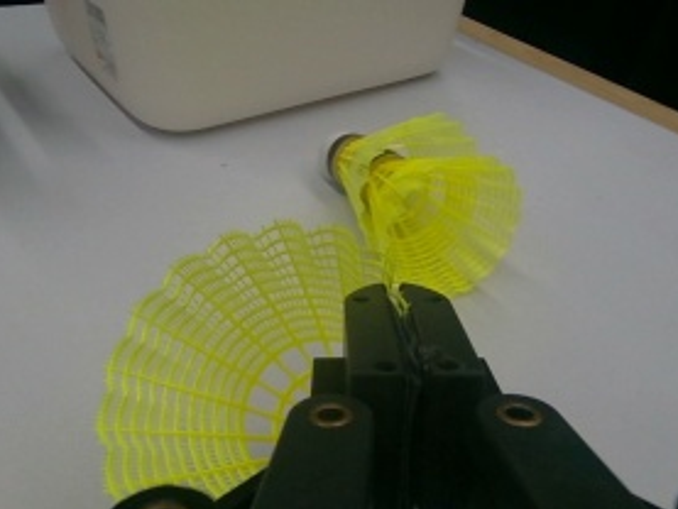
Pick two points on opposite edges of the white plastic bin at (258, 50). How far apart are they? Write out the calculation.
Actual size ~ 24.0 cm
Edge pixels: (79, 66), (441, 66)
Size in pixels = 441 - 79 = 362 px
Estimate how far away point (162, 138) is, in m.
0.295
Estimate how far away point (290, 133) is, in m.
0.313
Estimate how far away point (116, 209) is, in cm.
24.7
